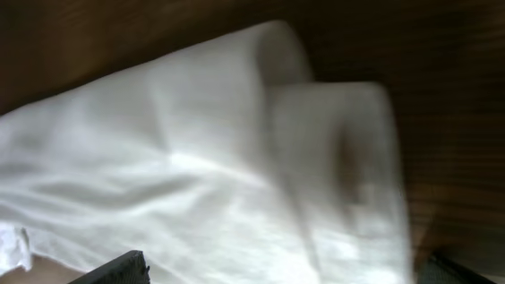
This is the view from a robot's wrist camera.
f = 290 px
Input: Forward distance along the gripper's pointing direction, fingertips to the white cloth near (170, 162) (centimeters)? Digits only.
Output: 5.3
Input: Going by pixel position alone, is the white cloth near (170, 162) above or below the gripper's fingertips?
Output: above
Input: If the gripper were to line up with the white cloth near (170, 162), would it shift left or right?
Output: left
